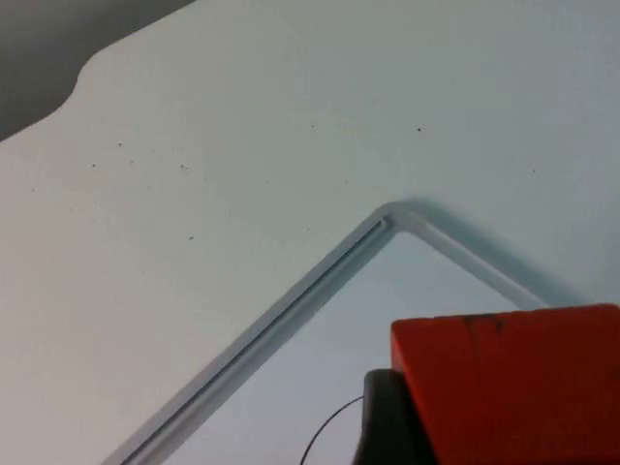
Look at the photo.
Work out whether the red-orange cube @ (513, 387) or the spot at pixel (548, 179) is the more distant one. the spot at pixel (548, 179)
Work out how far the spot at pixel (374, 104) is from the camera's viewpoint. 39.2 centimetres
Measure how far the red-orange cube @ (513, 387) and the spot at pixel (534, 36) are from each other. 40.5 centimetres
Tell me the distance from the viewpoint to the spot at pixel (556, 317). 11.7 centimetres
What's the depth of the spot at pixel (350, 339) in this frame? 28.1 centimetres
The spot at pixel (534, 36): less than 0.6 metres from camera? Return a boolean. true
